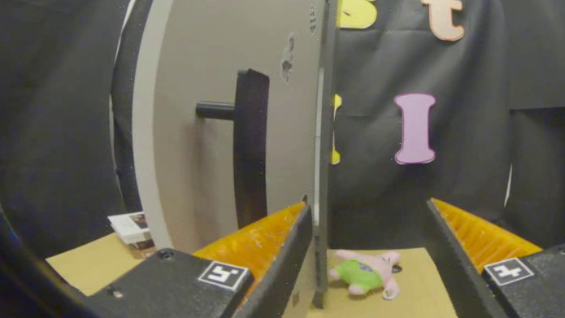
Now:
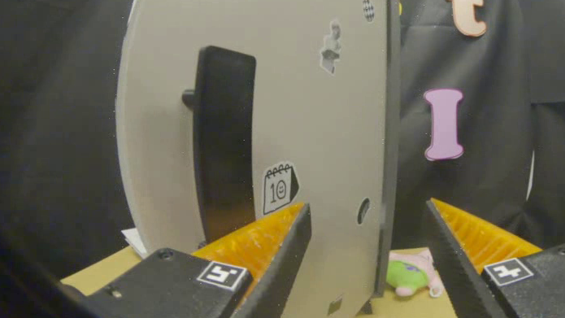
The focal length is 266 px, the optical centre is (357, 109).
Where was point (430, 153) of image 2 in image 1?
[400, 157]
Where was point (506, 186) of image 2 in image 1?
[483, 192]
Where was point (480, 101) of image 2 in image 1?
[454, 106]
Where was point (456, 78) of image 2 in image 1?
[430, 83]
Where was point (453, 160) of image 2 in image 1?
[424, 165]
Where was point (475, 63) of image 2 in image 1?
[451, 68]
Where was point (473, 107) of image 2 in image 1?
[447, 113]
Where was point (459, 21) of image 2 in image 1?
[435, 26]
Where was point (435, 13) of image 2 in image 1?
[411, 18]
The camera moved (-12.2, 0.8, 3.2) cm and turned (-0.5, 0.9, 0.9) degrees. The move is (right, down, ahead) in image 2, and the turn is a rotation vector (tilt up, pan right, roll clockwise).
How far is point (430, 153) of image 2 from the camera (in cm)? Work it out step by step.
Same point in image 1: (400, 157)
Lens distortion: too large to triangulate
Depth ~ 96.6 cm
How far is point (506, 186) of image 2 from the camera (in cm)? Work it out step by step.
Same point in image 1: (483, 192)
Lens distortion: too large to triangulate
Depth ~ 98.9 cm
